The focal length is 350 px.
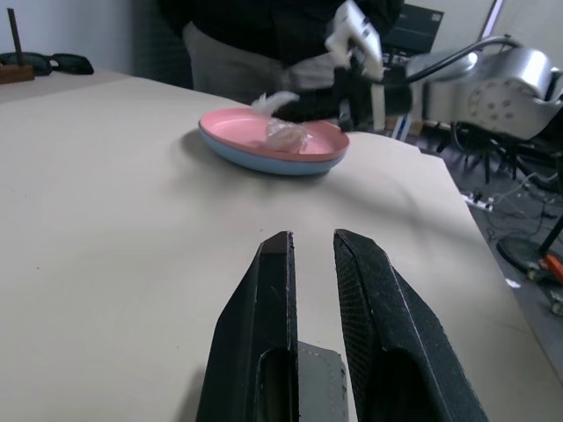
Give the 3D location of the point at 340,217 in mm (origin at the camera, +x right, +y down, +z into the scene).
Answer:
(55, 5, 333)

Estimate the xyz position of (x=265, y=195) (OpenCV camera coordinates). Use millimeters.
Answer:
(-18, -16, 343)

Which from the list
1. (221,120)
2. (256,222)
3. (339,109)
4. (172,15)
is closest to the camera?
(256,222)

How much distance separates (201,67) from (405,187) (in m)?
0.65

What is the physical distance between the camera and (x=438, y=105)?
1.143ft

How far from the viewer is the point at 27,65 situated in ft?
1.86

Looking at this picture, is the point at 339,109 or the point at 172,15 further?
the point at 172,15

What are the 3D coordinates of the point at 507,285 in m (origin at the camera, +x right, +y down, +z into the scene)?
(0.190, 0.063, 0.291)

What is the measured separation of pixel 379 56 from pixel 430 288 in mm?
228

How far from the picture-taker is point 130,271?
21.9cm

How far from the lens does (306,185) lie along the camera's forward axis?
1.227 ft

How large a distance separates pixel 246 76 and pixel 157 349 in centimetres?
78.1

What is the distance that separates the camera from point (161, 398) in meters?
0.15

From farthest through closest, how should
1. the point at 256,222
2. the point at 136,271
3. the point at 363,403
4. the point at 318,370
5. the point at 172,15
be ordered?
the point at 172,15
the point at 256,222
the point at 136,271
the point at 318,370
the point at 363,403

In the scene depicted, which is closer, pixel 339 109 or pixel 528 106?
pixel 528 106

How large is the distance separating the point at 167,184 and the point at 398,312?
29.9 centimetres

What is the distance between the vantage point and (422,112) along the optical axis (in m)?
0.36

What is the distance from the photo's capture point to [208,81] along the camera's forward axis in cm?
86.5

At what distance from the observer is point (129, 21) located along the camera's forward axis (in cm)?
94.2

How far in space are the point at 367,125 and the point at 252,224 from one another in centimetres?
18.0

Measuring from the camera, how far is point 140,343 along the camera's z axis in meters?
0.18

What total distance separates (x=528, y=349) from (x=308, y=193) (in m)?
0.22

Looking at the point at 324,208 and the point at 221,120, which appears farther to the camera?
the point at 221,120
